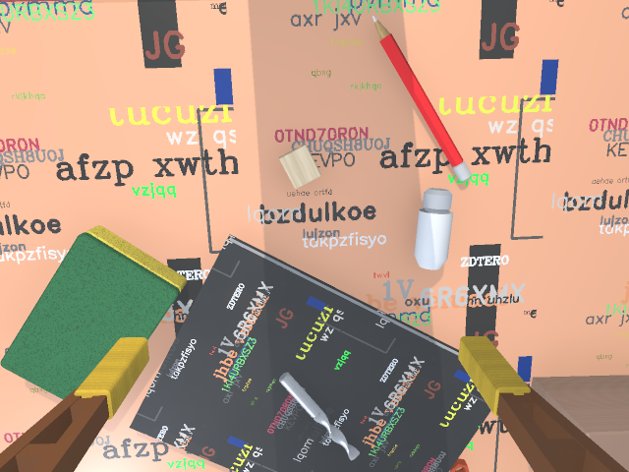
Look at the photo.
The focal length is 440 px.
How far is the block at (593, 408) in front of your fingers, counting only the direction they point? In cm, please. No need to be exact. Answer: 12 cm
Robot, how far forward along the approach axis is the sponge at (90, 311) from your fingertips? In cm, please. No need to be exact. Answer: 13 cm
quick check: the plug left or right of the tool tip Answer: right
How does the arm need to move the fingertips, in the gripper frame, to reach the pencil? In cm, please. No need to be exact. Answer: 7 cm to the right, 8 cm up, 16 cm forward
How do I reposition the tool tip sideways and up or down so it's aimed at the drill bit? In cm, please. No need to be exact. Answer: 1 cm to the right, 12 cm down
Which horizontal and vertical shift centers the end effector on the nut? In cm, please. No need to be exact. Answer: 11 cm to the right, 18 cm down
